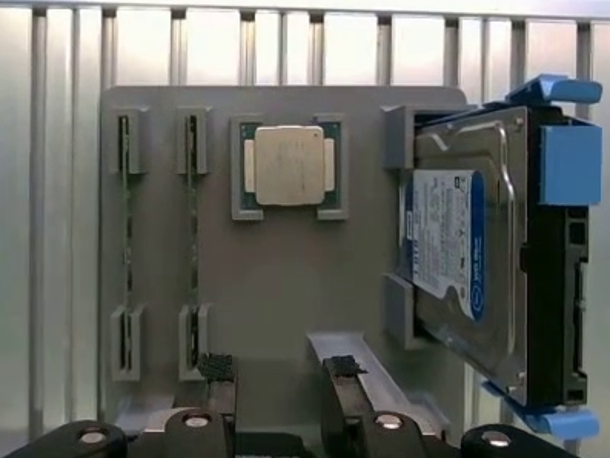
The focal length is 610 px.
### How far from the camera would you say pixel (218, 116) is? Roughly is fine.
Its depth is about 0.34 metres.

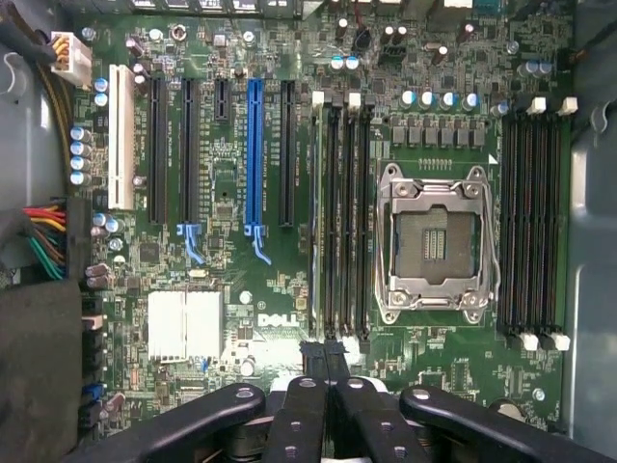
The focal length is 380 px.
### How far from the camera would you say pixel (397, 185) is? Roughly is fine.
Its depth is about 0.24 metres.

